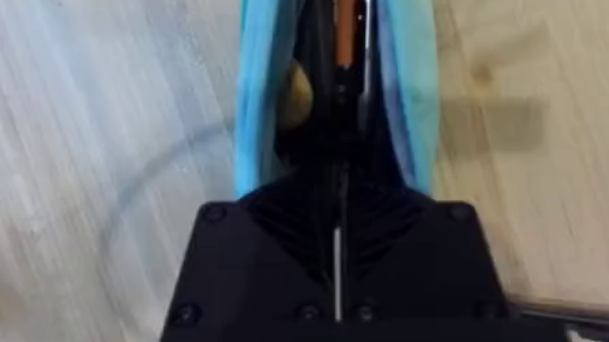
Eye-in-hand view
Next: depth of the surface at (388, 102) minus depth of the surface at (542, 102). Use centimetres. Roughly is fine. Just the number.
-5

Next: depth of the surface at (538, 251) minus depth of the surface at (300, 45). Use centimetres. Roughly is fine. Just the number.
5

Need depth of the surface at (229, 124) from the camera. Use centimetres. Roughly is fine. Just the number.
28

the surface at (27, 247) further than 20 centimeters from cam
yes

